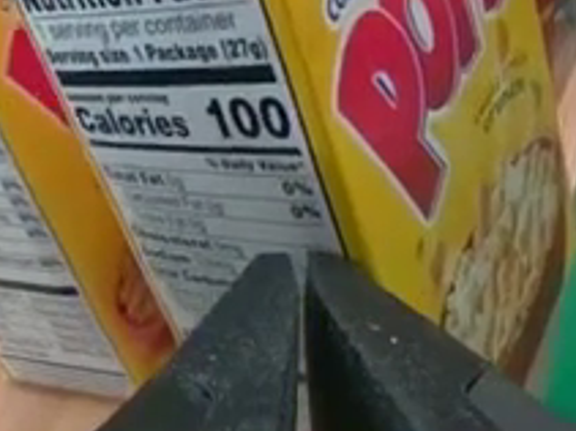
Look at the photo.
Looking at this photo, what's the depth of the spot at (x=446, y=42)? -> 0.127 m
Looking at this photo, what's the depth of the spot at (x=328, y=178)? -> 0.105 m
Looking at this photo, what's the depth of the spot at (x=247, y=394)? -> 0.070 m
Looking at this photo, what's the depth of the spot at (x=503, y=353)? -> 0.155 m
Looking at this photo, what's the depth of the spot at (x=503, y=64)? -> 0.148 m
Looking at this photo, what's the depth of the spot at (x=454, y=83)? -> 0.131 m
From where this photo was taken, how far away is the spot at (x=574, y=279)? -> 0.382 m
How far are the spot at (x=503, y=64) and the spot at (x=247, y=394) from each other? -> 0.095 m
